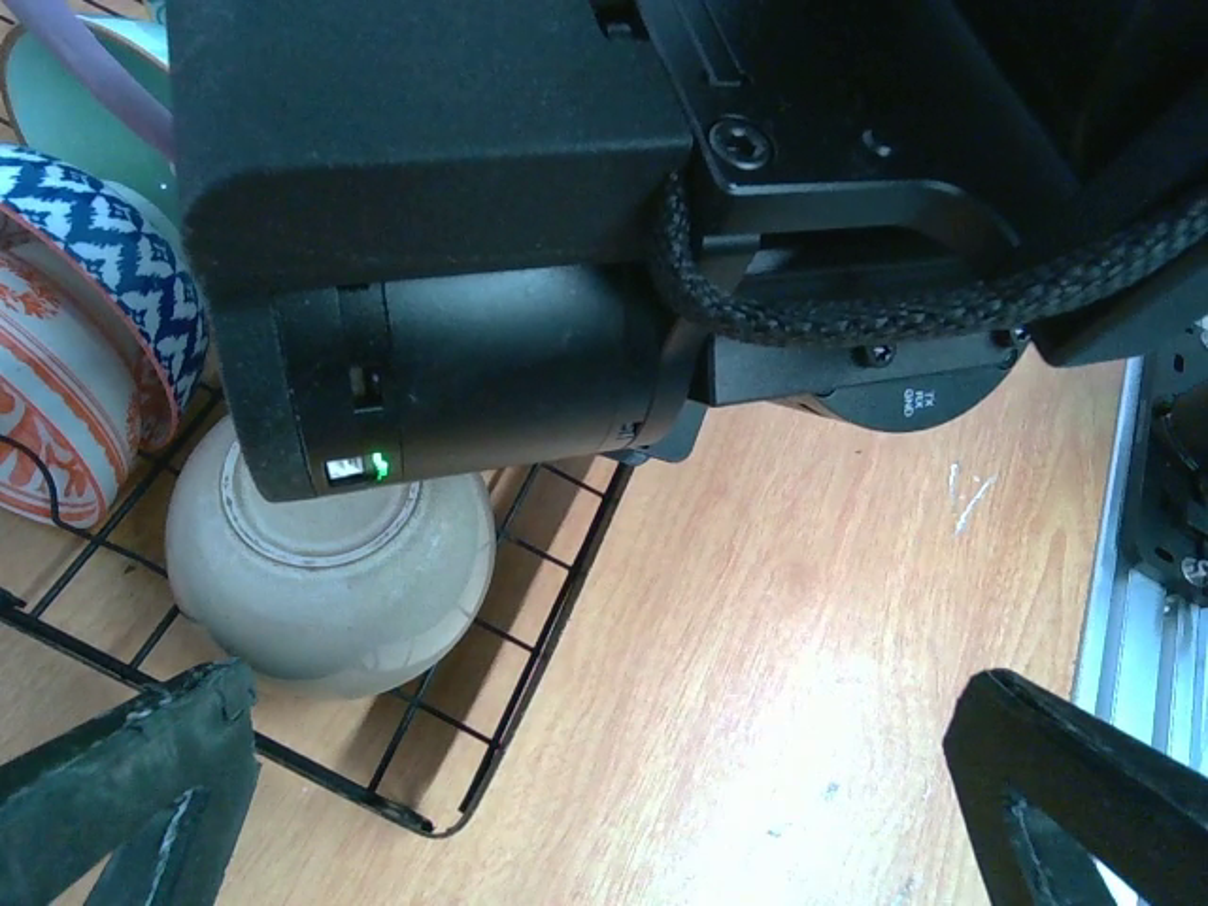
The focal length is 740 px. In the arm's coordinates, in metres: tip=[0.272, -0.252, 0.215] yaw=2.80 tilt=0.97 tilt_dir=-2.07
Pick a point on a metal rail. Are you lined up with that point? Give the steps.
Metal rail: pixel (1140, 652)
Spot straight below the gripper: (479, 799)
Error right in the image ≈ 0.323 m
Error up in the image ≈ 0.073 m
Image right, in the arm's axes = (cos(yaw), sin(yaw)) = (cos(2.80), sin(2.80)) = (-0.942, 0.335)
Image up, in the arm's axes = (-sin(yaw), cos(yaw)) = (-0.335, -0.942)
Move = error right * image right + error up * image up = 0.323 * (-0.942, 0.335) + 0.073 * (-0.335, -0.942) = (-0.329, 0.039) m
Target = tip + move = (0.272, -0.252) + (-0.329, 0.039) = (-0.057, -0.213) m
Length of the move = sqrt((-0.329)^2 + 0.039^2) = 0.331 m
Lined up (within 0.02 m)? 0.331 >= 0.02, so no
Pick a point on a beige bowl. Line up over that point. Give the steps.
Beige bowl: pixel (331, 576)
Spot straight below the gripper: (479, 799)
Error right in the image ≈ -0.055 m
Error up in the image ≈ 0.053 m
Image right, in the arm's axes = (cos(yaw), sin(yaw)) = (cos(2.80), sin(2.80)) = (-0.942, 0.335)
Image up, in the arm's axes = (-sin(yaw), cos(yaw)) = (-0.335, -0.942)
Move = error right * image right + error up * image up = -0.055 * (-0.942, 0.335) + 0.053 * (-0.335, -0.942) = (0.034, -0.068) m
Target = tip + move = (0.272, -0.252) + (0.034, -0.068) = (0.306, -0.320) m
Length of the move = sqrt(0.034^2 + (-0.068)^2) = 0.076 m
Lined up already (within 0.02 m)? 0.076 >= 0.02, so no
